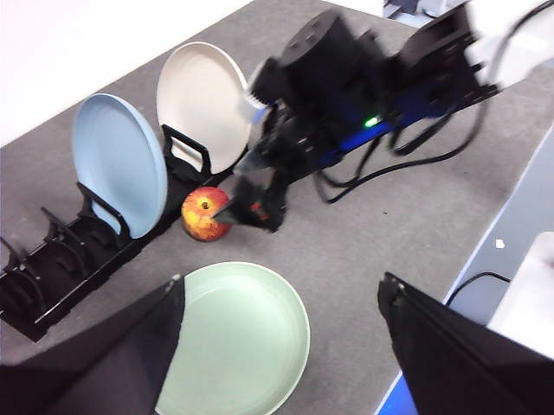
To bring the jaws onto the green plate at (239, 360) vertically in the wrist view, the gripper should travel 257 mm down.
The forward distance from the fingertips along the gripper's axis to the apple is 395 mm.
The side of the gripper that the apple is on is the left.
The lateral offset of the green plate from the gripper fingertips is 51 mm to the left.
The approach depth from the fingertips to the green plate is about 254 mm.
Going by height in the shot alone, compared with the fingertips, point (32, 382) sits lower.
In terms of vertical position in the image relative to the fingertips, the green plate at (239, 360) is further down.
